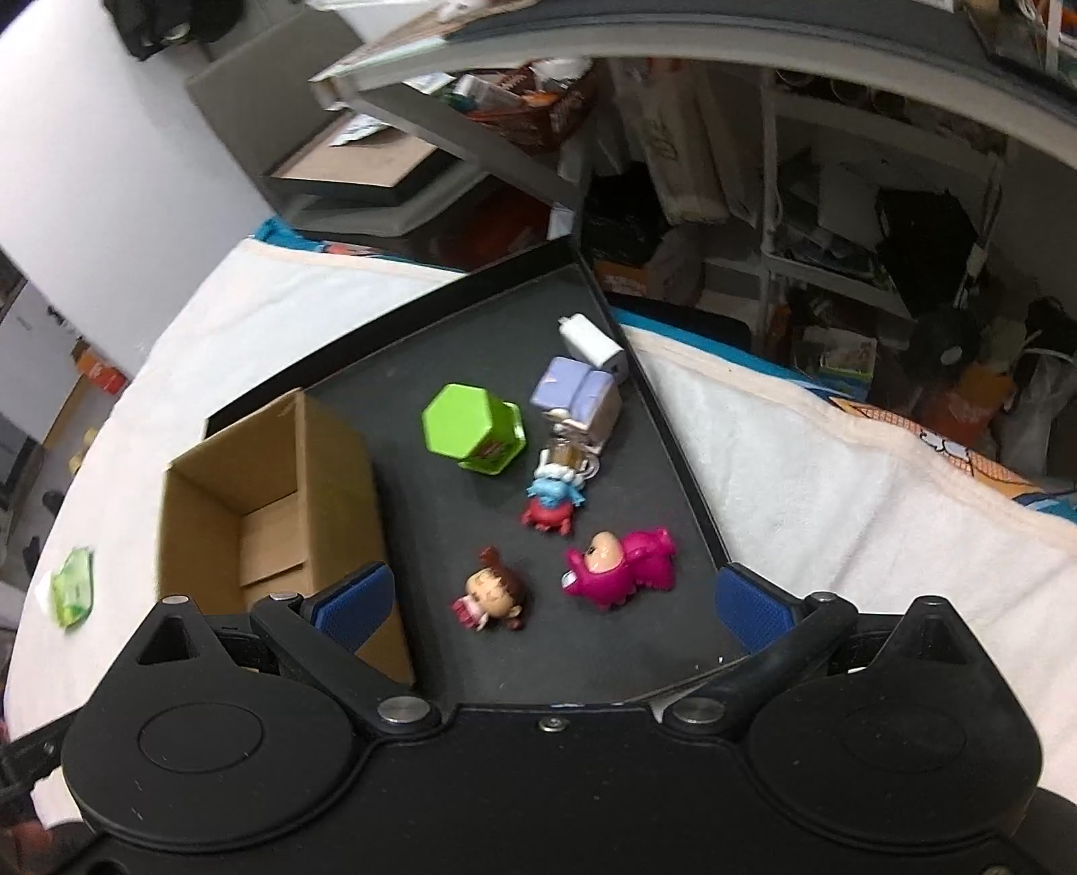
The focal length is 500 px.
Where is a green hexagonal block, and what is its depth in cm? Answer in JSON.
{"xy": [469, 427], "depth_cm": 29.2}
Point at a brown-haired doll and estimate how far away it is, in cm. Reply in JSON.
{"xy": [495, 590], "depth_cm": 26.3}
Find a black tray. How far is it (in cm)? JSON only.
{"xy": [488, 329], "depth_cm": 39.1}
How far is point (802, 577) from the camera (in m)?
0.242
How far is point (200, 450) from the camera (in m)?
0.291
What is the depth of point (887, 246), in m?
0.484
